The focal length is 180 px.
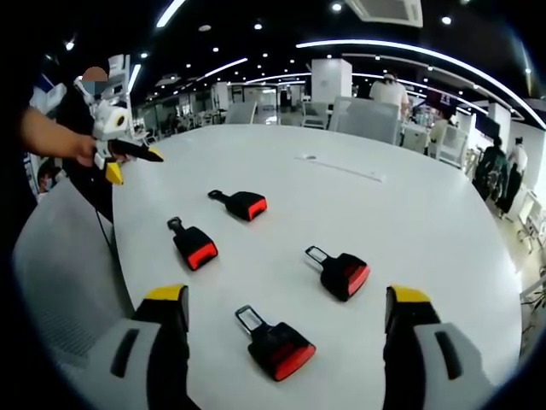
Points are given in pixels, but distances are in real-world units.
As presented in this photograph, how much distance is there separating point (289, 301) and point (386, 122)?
3.589ft

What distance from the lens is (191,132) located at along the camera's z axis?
1.407 m

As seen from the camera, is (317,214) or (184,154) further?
(184,154)

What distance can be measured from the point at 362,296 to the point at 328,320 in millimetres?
53

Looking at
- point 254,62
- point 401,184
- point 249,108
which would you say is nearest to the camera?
point 401,184

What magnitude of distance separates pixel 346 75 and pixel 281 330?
5.501m

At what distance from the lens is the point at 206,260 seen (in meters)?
0.229

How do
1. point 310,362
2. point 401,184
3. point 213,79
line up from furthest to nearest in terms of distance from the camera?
point 213,79 > point 401,184 > point 310,362

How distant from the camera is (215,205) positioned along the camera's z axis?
359 millimetres

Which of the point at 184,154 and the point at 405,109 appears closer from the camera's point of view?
the point at 184,154

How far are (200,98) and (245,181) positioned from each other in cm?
701.2

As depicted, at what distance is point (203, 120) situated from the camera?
184.04 inches

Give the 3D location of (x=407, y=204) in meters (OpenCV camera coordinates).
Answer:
(0.300, -0.012, 0.344)

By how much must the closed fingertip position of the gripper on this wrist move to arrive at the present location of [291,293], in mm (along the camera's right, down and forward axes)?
(10, 36, 69)

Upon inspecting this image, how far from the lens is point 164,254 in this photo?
24.1 centimetres

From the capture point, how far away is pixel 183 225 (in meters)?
0.304

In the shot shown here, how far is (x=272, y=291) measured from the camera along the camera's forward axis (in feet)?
0.648

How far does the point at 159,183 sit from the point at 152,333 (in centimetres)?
55.7

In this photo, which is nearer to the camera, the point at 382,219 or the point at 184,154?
the point at 382,219

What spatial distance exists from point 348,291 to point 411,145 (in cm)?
268.0

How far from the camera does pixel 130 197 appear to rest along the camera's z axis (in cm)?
41.6

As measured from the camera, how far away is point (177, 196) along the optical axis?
40.2 centimetres

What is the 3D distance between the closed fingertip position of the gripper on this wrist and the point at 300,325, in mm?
71

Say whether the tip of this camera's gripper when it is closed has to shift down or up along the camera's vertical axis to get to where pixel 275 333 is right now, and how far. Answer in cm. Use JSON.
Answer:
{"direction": "down", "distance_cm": 5.0}

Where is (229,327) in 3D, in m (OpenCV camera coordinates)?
(-0.052, 0.125, 0.157)

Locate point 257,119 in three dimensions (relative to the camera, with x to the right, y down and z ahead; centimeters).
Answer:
(-72.5, -301.9, 544.8)

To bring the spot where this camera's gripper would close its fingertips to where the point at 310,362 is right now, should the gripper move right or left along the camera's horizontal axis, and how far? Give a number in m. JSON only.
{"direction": "right", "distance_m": 0.026}
